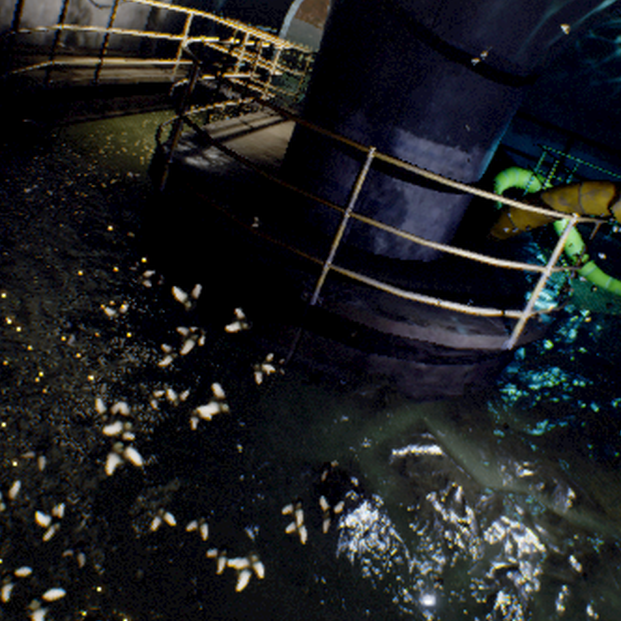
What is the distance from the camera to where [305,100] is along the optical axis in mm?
6287

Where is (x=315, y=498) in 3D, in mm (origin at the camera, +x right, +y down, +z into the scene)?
(47, 1146, 4109)

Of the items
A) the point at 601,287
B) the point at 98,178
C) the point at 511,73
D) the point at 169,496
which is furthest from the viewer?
the point at 601,287

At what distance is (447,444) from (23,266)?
13.2ft

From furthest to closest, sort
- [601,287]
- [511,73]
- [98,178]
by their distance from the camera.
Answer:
[601,287] > [98,178] > [511,73]

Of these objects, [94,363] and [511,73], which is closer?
[94,363]

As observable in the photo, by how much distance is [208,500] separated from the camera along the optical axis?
13.1ft

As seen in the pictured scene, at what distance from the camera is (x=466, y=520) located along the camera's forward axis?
14.1ft

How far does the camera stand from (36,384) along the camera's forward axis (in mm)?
4426

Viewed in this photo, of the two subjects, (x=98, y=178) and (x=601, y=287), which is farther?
(x=601, y=287)

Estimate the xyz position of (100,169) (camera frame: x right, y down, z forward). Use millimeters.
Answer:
(-2880, -1981, 8228)

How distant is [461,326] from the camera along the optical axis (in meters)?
5.23

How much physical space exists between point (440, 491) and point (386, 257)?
2493mm

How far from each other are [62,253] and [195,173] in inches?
59.5

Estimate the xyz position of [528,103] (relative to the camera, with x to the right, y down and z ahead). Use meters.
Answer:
(4.94, -4.67, 12.62)

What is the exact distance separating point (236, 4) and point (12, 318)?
14.5m

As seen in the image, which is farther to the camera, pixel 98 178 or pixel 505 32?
pixel 98 178

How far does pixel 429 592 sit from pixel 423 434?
1281mm

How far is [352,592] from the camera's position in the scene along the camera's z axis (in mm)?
3799

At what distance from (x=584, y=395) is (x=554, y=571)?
9.43 ft

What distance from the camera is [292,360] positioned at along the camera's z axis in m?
5.22

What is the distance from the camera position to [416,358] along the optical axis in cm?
532

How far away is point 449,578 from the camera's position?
4031 millimetres
